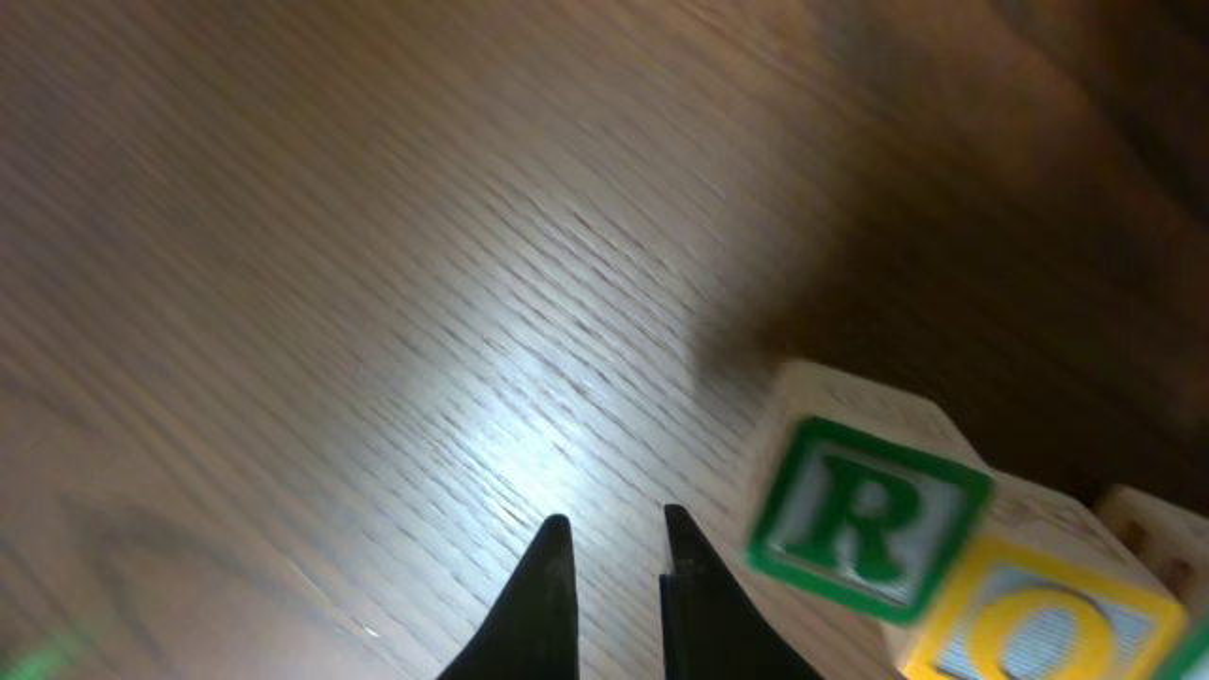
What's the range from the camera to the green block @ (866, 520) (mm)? 87
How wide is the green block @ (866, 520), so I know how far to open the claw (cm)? 2.7
